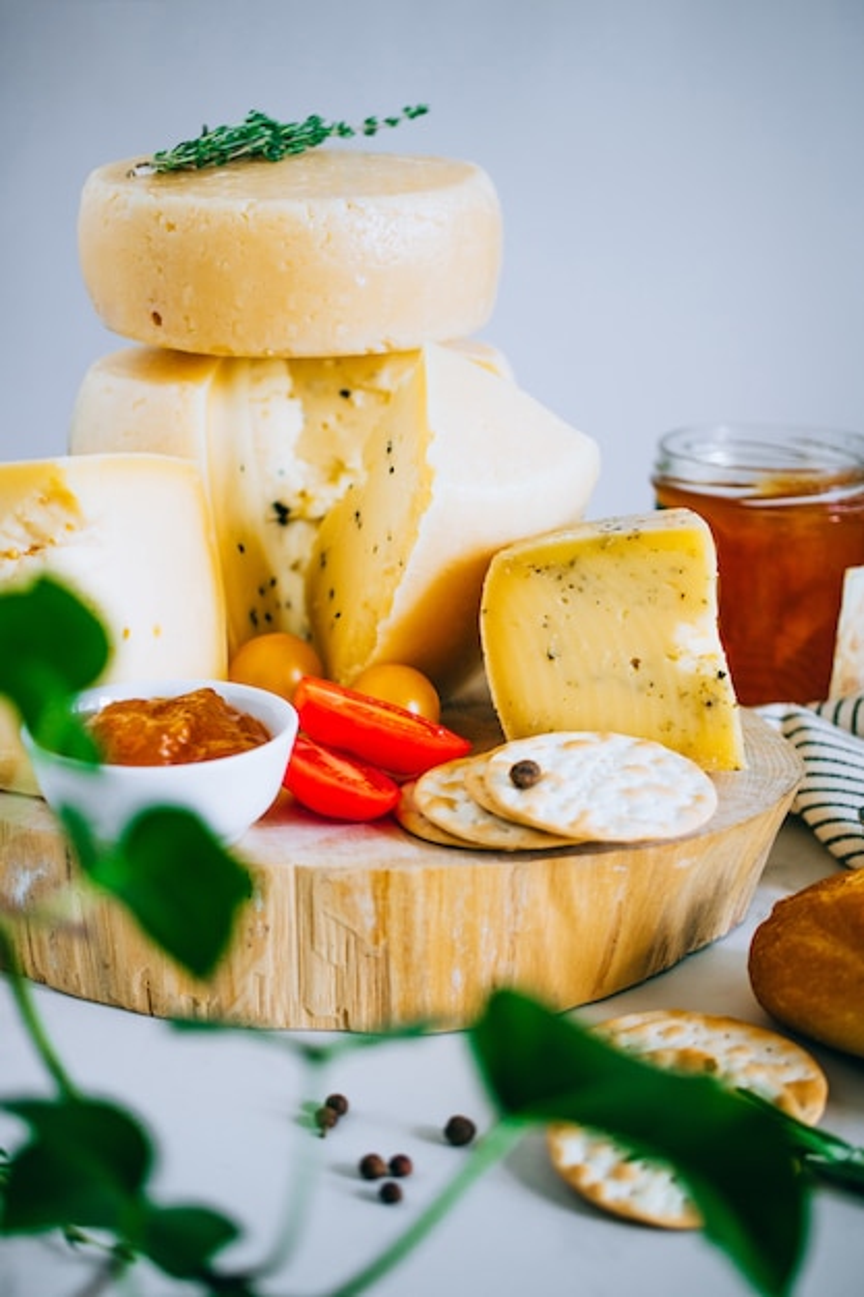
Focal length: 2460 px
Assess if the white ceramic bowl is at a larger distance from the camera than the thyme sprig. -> No
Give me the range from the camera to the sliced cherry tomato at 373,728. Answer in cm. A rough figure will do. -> 70
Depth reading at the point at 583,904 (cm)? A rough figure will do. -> 66
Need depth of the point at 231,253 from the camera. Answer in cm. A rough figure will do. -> 76
